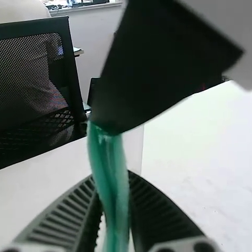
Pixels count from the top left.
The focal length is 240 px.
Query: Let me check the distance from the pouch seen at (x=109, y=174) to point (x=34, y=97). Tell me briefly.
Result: That's roughly 70.1 centimeters.
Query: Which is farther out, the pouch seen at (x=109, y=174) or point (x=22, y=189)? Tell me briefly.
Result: I think point (x=22, y=189).
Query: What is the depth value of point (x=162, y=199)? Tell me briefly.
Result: It's roughly 10.8 centimeters from the lens.
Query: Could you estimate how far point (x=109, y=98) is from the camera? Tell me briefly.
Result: The depth is 9.7 centimeters.
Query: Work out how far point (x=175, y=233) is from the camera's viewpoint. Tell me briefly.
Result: It's 8.7 centimeters away.
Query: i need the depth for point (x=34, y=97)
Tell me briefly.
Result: 74.9 centimeters.
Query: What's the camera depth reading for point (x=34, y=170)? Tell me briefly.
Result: 45.1 centimeters, roughly.
